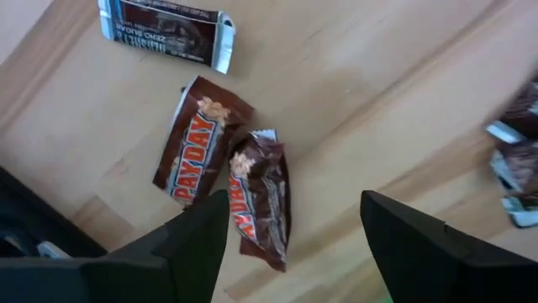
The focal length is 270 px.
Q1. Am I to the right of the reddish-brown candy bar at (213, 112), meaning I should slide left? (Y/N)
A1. Y

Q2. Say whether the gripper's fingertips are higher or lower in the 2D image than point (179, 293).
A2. higher

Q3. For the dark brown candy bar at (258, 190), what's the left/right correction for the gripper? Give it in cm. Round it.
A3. left by 2 cm

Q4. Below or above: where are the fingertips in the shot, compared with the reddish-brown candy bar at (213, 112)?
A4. below

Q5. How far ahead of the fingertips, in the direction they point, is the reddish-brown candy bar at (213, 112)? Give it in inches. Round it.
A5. 2 in

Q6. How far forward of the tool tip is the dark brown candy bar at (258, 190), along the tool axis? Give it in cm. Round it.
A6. 6 cm

